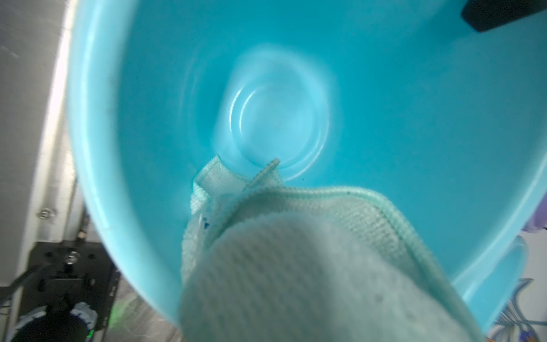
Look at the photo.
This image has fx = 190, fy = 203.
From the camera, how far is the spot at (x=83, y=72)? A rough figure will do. The spot at (x=83, y=72) sits 50 millimeters from the camera.
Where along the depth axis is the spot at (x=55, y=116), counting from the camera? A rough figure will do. The camera sees the spot at (x=55, y=116) at a depth of 226 millimeters.
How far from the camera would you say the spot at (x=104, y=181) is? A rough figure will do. The range from the camera to the spot at (x=104, y=181) is 55 millimeters.
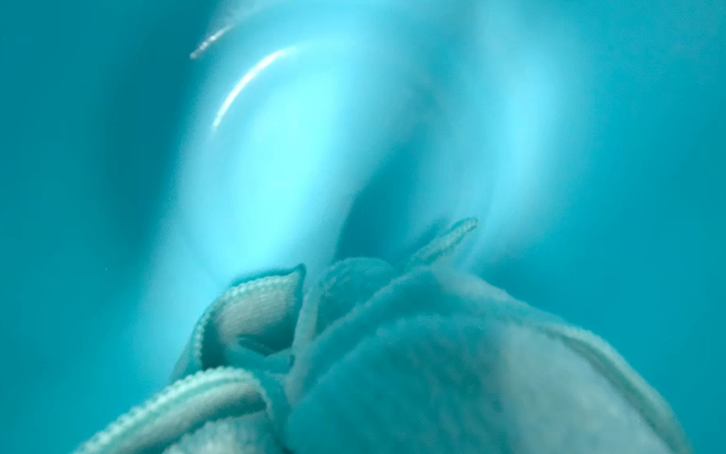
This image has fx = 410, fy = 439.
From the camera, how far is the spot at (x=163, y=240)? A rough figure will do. The spot at (x=163, y=240) sits 150 millimeters from the camera.
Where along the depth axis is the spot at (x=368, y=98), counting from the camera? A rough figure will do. The camera sees the spot at (x=368, y=98) at a depth of 140 millimeters.
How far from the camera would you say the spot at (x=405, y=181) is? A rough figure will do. The range from the camera to the spot at (x=405, y=181) is 153 millimeters.
